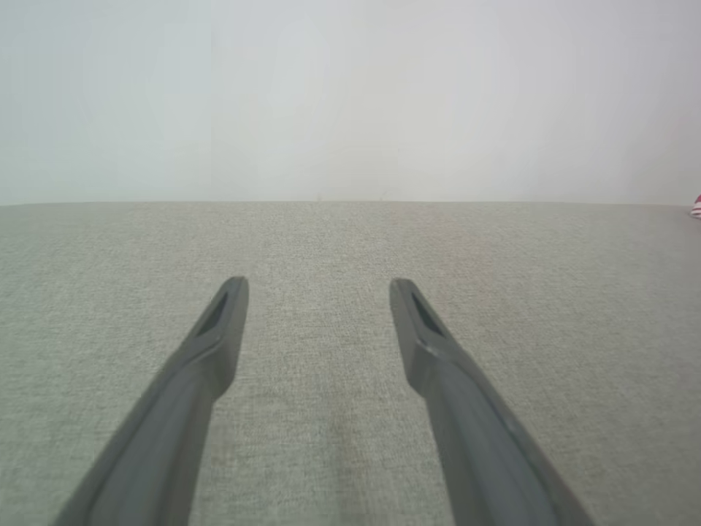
How far off is the plain smooth pale wall at (x=304, y=95) from whoever took this picture? Report lengths in millimeters.
485

Which is closest to the camera between the spot at (x=298, y=277) and the spot at (x=664, y=269)?
spot at (x=298, y=277)

What's the depth to the spot at (x=82, y=342)? Report lengths in millimeters.
170

How far is the spot at (x=347, y=361) from where the picture was taken? Report lengths in millimeters.
184

The spot at (x=155, y=106): more than 200 mm from the lens or not? Write 1 for yes and 0 for no.
1

